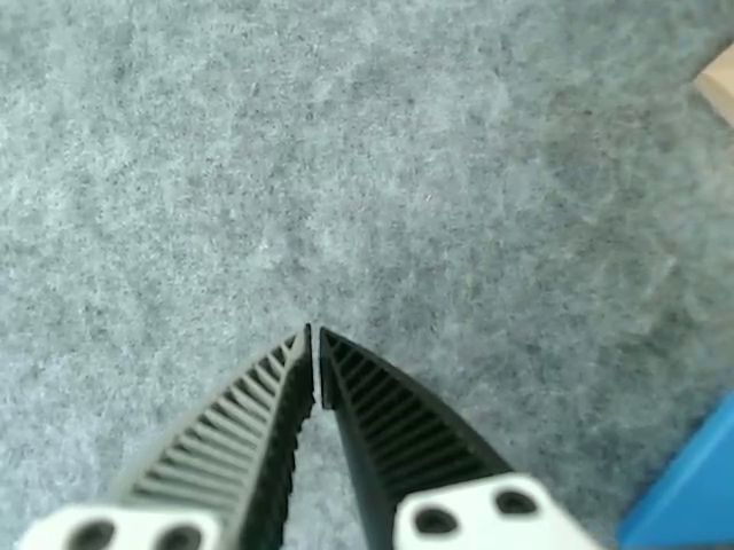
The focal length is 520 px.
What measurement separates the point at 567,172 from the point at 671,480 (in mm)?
84

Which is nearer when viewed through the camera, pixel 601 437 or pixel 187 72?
pixel 601 437

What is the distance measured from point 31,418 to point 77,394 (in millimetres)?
20

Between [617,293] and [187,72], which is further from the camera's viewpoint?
[187,72]

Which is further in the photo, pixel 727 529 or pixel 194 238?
pixel 194 238

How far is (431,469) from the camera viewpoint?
0.08 meters

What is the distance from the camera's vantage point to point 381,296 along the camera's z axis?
0.506 ft

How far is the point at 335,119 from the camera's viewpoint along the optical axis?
16.1cm

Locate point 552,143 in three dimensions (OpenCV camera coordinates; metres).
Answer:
(0.053, -0.038, 0.146)

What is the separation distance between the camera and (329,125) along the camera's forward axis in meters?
0.16

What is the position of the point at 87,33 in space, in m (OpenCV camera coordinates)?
(-0.098, -0.086, 0.183)

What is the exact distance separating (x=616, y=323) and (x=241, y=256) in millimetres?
112

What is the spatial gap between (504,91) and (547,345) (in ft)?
0.24

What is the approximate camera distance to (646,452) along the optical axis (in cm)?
13.7

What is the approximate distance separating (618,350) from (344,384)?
0.258 feet

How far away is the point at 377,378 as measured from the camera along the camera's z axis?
4.31 inches

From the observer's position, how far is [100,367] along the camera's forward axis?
0.17 metres

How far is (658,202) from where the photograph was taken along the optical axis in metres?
0.14

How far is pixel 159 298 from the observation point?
6.72 inches

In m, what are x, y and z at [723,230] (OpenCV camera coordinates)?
(0.093, -0.012, 0.135)

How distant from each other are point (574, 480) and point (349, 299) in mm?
79
